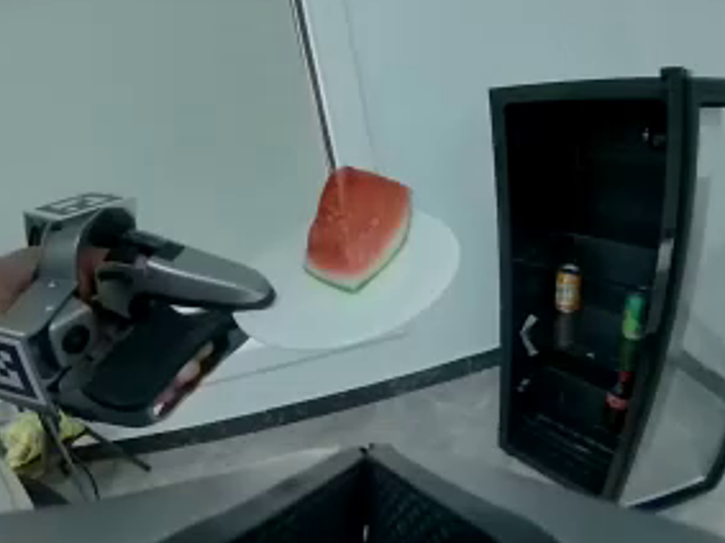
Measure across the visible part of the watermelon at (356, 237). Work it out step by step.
Real size ≈ 7.1 cm
Edge pixels: (341, 285), (377, 175)
Apparent size = sqrt((377 - 341)^2 + (285 - 175)^2) = 116 px
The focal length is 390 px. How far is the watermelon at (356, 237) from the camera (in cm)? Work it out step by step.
Depth = focal length * real size / apparent size = 390 * 7.1 / 116 = 23.9 cm
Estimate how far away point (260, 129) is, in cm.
113.5
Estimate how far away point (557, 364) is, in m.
1.035
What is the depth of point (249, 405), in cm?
138.5
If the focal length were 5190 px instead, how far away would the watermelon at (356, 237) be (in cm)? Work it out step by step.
Depth = focal length * real size / apparent size = 5190 * 7.1 / 116 = 317.7 cm
